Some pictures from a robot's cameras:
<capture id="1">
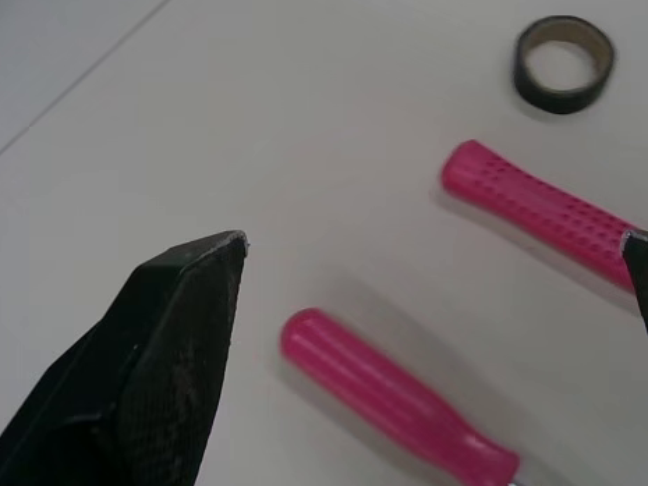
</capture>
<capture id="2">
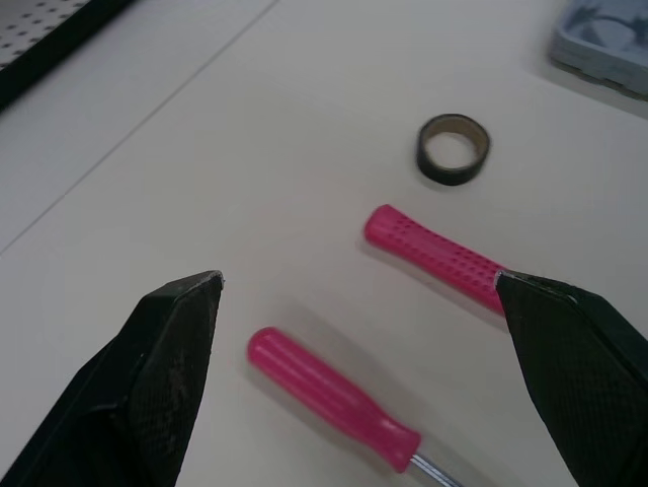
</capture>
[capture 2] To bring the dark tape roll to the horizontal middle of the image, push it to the left.
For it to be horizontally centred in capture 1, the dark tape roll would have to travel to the left.
